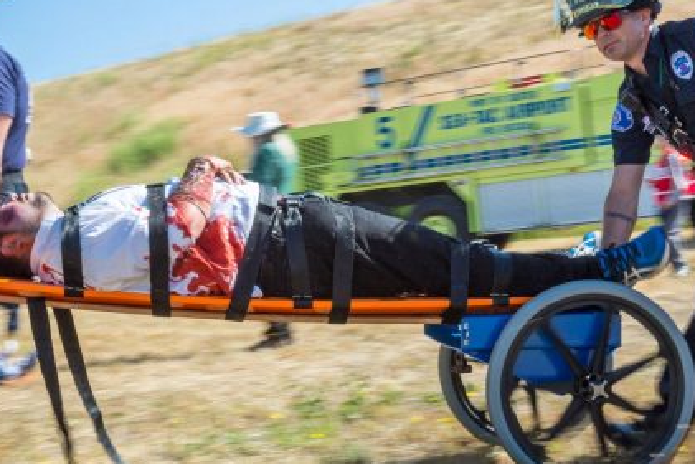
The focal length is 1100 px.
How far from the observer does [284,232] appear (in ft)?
12.0

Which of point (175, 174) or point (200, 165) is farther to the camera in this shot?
point (175, 174)

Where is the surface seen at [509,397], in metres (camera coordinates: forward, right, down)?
(3.68, 0.54, 0.55)

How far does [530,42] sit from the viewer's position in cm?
2467

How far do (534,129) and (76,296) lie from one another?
902cm

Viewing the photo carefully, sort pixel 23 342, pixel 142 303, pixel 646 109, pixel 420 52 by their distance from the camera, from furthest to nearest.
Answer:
pixel 420 52 > pixel 23 342 > pixel 646 109 > pixel 142 303

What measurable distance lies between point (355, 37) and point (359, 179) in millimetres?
17604

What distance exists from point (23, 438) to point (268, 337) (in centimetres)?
277

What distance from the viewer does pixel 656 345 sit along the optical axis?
13.0 feet

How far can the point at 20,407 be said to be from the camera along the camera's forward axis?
18.8 feet

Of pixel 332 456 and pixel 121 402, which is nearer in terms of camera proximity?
pixel 332 456

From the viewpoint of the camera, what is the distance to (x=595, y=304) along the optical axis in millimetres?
3747

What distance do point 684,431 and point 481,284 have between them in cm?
83

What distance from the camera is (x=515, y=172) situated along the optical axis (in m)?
12.0

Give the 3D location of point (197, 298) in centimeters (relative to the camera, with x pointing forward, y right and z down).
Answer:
(350, -48, 21)

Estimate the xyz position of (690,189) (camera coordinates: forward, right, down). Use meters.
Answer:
(10.33, 3.17, -0.40)

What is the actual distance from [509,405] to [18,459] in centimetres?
223

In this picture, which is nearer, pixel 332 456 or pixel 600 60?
pixel 332 456

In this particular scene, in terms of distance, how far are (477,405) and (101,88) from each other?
90.4ft

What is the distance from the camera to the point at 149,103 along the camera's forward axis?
93.5ft

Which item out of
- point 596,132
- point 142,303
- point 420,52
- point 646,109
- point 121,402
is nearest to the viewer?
point 142,303

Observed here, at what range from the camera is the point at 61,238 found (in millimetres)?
3489

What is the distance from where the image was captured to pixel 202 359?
7407 mm
